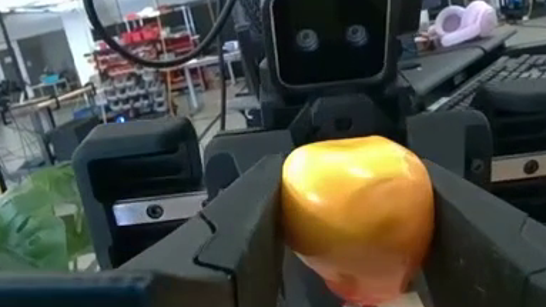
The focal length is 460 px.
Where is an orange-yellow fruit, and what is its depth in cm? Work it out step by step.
Location: (357, 184)
Endpoints: (357, 139), (357, 303)
Apparent size = 303 − 139 = 164 px
Physical size ≈ 3.2 cm
Distance = focal length × physical size / apparent size = 460 × 3.2 / 164 = 9.0 cm
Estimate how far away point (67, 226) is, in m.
0.316
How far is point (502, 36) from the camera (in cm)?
107.1
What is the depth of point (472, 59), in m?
0.903
